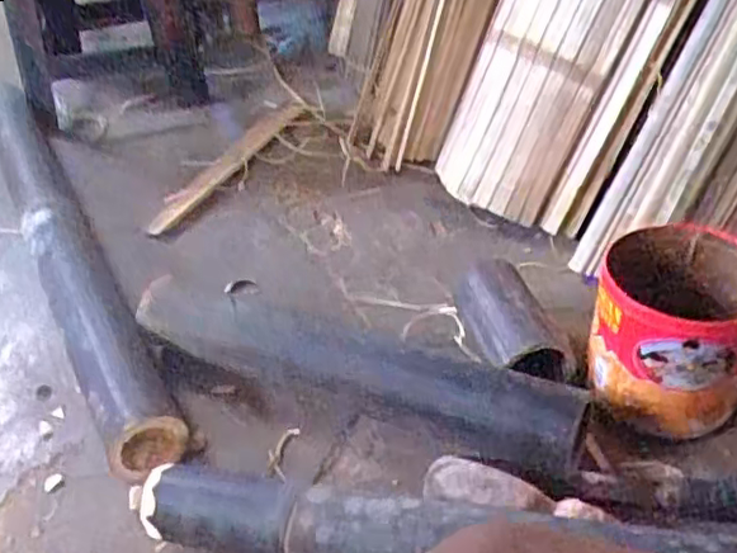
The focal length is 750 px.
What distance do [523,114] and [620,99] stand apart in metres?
0.116

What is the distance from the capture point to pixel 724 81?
82.5 centimetres

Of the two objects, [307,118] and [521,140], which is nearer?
[521,140]

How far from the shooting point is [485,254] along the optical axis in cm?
103.6

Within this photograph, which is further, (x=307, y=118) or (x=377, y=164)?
(x=307, y=118)

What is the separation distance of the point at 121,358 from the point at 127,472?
0.455 feet

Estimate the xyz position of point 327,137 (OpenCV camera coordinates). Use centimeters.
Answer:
(-6.8, -23.3, 126.1)

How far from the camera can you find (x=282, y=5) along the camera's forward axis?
1563mm

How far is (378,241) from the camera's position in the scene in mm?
1088

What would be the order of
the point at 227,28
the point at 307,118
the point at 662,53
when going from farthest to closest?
the point at 227,28
the point at 307,118
the point at 662,53

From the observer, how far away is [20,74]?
1.387 metres

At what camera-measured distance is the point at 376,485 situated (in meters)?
0.743

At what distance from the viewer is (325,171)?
4.311 feet

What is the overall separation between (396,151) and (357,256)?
207mm

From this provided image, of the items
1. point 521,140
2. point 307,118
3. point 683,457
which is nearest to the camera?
point 683,457

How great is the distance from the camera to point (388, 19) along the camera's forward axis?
2.665ft

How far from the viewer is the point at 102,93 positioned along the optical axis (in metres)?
1.411

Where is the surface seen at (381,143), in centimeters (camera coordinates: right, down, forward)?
(2.1, -21.8, 124.2)

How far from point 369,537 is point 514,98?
586mm

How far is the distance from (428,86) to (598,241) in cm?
33.1

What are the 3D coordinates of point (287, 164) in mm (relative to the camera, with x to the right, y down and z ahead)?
(-141, -194, 1295)

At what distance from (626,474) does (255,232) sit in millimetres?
617

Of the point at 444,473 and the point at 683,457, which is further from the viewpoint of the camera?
the point at 683,457
